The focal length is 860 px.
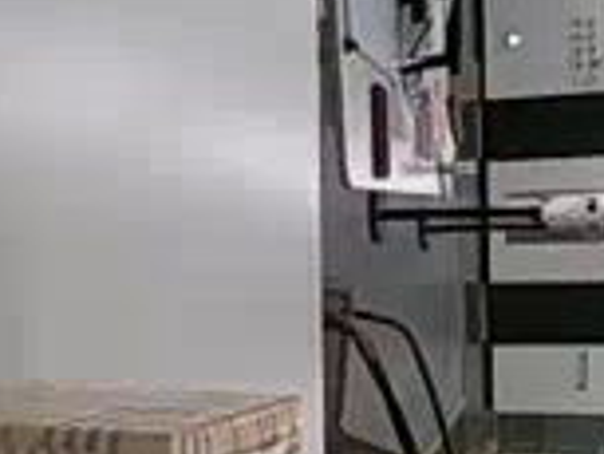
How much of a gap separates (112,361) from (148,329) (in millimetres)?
37

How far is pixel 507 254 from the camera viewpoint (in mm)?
10244

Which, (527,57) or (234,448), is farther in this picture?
(527,57)

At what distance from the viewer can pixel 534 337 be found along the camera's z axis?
33.314 ft

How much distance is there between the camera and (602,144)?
989.9 centimetres

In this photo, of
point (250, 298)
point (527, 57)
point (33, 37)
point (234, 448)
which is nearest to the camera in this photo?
point (234, 448)

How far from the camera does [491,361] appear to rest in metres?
10.300

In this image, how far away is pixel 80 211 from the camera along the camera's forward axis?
0.393m

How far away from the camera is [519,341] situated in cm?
1020.8

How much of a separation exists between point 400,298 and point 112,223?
571.3 centimetres

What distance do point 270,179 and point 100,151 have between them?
22.8cm

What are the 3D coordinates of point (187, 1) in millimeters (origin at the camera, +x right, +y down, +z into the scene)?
(-66, -130, 511)

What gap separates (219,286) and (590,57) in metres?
10.164

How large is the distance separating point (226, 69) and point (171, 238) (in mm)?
138

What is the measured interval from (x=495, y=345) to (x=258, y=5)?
10085 mm

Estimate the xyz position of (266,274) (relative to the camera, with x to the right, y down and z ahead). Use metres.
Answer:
(-0.025, 0.034, 0.610)

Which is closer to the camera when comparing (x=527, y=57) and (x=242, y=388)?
(x=242, y=388)

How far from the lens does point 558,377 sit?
10070mm

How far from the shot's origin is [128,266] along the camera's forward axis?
432 millimetres

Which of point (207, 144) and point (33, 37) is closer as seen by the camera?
point (33, 37)

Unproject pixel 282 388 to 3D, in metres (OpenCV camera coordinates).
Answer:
(-0.014, 0.120, 0.629)

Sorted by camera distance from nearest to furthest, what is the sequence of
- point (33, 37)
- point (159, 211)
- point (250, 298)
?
point (33, 37) < point (159, 211) < point (250, 298)

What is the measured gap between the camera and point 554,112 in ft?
32.973
